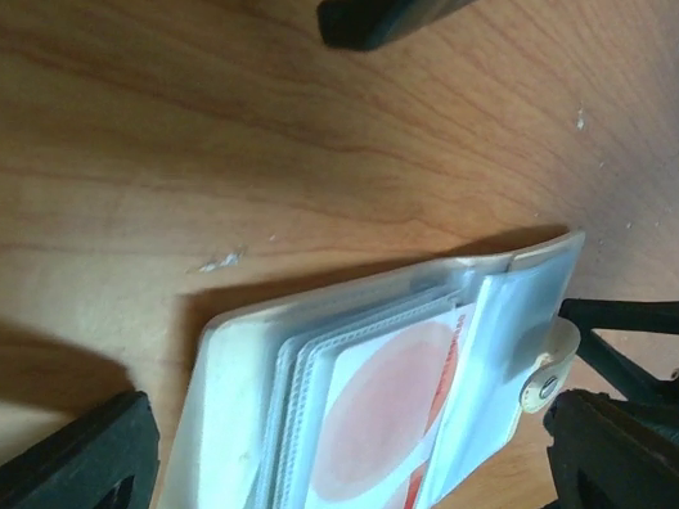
1. Could you estimate how far the spot at (427, 490) is from the camera? Measure in inches. Just the number.
6.9
2. ok so the spot at (13, 10) and the spot at (363, 350), which one is further away from the camera in this shot
spot at (363, 350)
3. Give me the depth of the spot at (526, 70). Measure in inches. Just the number.
5.3
4. how far away is the spot at (453, 187) from the camera in this shot
Measure in inches. Just the number.
5.3
